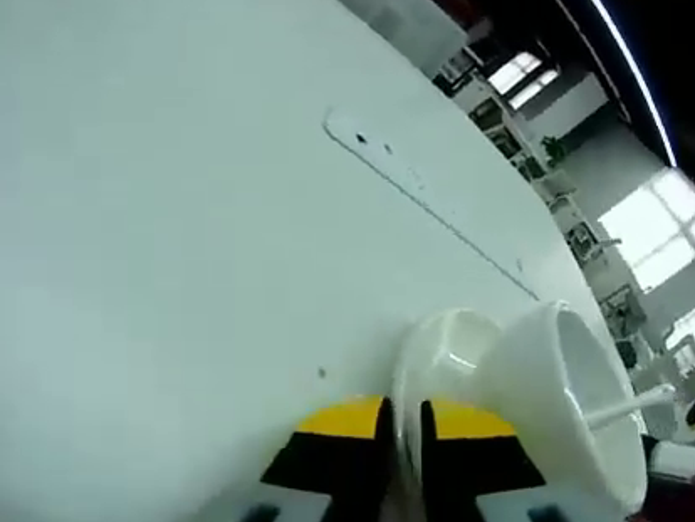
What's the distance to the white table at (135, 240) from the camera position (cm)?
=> Depth: 11 centimetres.
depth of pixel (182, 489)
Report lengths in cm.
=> It's roughly 7 centimetres from the lens.
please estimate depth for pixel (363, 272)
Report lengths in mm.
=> Somewhere near 180 millimetres.
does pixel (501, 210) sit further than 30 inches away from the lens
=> no
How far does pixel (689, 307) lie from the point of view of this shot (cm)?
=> Depth: 280 centimetres.
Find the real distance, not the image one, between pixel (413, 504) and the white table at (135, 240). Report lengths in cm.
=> They're about 13 centimetres apart.
